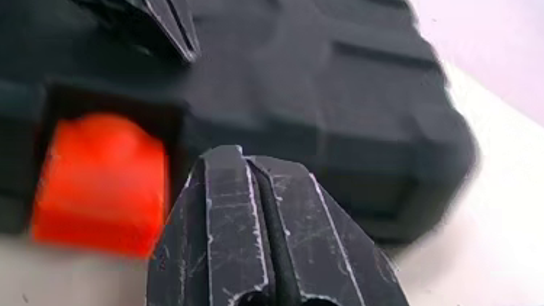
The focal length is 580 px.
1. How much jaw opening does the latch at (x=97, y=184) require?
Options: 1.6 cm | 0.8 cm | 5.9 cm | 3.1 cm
3.1 cm
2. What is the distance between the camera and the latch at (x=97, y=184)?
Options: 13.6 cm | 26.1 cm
13.6 cm
